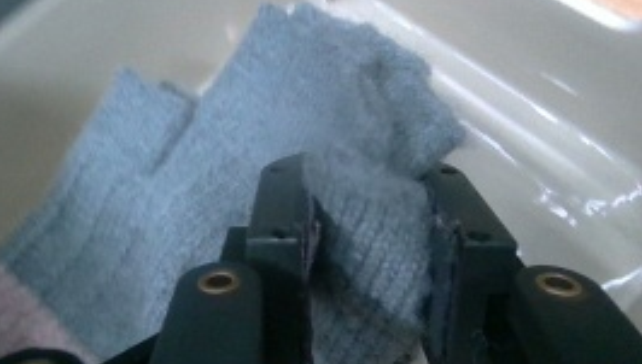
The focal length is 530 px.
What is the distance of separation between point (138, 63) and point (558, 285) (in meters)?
0.166

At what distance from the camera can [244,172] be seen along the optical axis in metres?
0.123

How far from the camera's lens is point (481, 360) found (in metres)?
0.079

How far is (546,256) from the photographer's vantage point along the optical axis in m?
0.175

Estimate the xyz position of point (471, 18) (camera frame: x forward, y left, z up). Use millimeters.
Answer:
(187, -53, 58)

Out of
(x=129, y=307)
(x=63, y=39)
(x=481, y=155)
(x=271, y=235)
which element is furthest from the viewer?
(x=481, y=155)

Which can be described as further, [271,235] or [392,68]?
[392,68]

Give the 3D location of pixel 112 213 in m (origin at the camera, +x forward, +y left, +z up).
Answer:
(0.141, 0.057, -0.009)

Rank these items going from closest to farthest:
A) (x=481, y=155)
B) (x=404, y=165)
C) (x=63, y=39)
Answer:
1. (x=404, y=165)
2. (x=63, y=39)
3. (x=481, y=155)

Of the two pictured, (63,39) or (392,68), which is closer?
(392,68)

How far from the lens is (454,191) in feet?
0.299

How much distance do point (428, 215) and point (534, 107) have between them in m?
0.121

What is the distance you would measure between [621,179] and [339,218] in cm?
13.0

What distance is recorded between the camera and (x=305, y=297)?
7.6 cm

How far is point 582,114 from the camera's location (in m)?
0.180

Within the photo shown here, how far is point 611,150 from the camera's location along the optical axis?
0.593 ft

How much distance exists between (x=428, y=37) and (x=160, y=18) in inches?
4.09

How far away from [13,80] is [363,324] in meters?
0.138

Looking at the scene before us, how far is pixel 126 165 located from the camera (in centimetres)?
14.3

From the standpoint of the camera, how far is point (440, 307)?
83 millimetres

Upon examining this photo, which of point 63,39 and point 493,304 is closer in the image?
point 493,304

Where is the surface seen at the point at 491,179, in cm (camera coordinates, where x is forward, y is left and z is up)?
(18.8, -6.0, 0.1)

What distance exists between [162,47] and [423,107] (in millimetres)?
112
